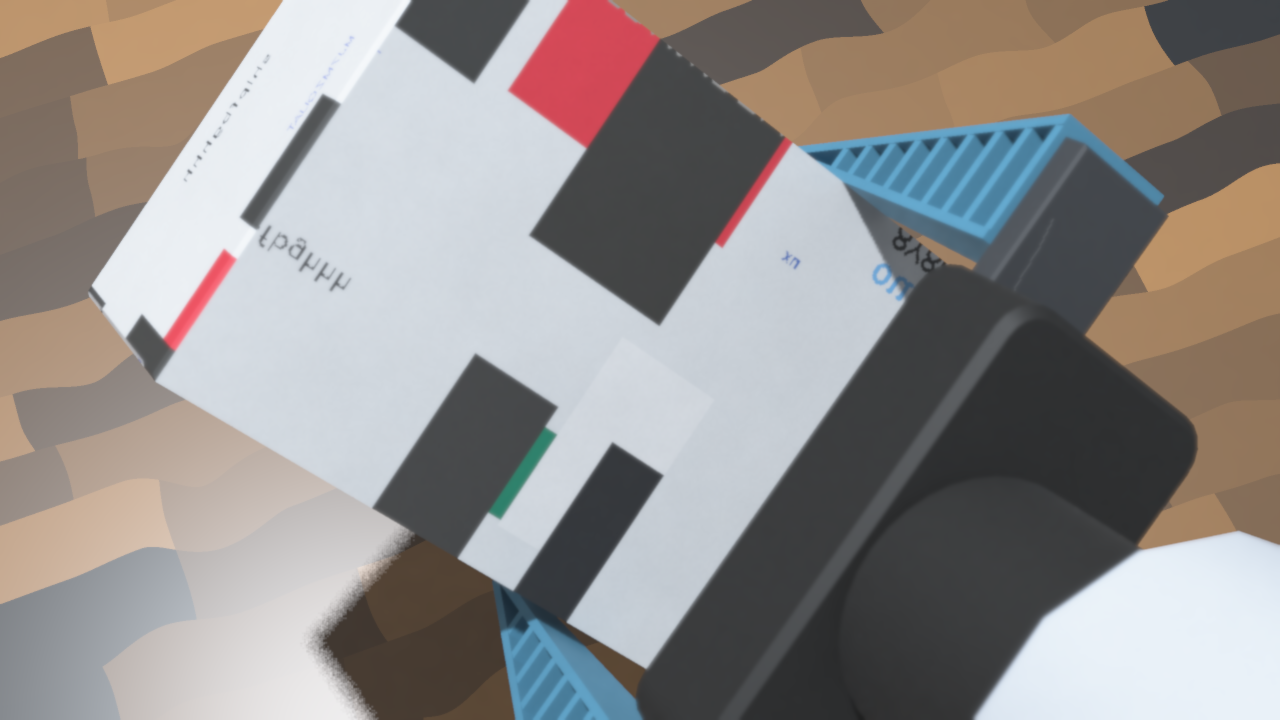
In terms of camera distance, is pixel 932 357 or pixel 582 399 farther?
pixel 582 399

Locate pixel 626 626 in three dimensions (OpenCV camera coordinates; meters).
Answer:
(-0.002, 0.046, 0.364)

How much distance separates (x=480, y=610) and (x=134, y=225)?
0.541ft

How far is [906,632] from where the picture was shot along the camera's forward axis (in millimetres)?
265

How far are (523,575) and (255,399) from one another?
5.7cm

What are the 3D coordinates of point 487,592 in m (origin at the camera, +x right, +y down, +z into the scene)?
(-0.036, 0.056, 0.503)

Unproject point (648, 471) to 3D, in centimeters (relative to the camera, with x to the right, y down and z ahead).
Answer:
(0.1, 1.9, 35.8)

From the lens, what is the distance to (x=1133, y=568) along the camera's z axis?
233 mm

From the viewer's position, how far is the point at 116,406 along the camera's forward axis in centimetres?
52.1

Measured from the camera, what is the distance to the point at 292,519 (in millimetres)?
510

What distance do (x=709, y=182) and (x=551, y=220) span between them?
0.093 feet

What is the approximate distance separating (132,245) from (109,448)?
0.165 meters

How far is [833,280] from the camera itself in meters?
0.364

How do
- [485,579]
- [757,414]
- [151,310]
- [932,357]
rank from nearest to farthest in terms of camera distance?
[932,357]
[151,310]
[757,414]
[485,579]

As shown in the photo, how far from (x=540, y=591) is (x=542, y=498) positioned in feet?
0.054

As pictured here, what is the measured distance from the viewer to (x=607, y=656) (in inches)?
19.58

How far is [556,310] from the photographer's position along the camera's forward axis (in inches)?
13.53

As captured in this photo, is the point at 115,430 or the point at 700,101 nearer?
the point at 700,101

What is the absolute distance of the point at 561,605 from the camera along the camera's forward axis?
358 millimetres

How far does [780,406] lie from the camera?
1.200 feet

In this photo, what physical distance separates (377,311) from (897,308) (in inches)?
3.75

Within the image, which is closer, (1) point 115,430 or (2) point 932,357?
(2) point 932,357

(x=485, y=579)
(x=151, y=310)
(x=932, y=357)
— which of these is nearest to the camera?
(x=932, y=357)
